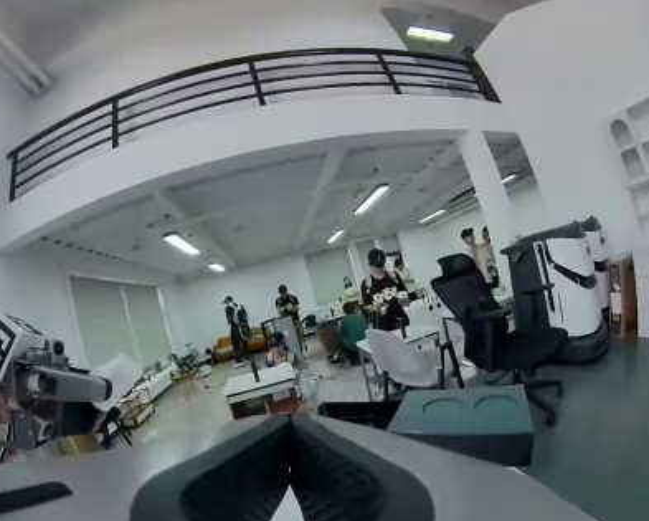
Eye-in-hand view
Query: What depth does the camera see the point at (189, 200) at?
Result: 287.4 centimeters
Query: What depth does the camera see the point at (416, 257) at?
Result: 567.2 centimeters
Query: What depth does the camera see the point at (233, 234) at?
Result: 459.3 centimeters
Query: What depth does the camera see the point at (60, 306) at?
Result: 220.1 centimeters
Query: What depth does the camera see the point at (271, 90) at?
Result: 233.7 centimeters
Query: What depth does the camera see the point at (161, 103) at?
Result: 207.8 centimeters
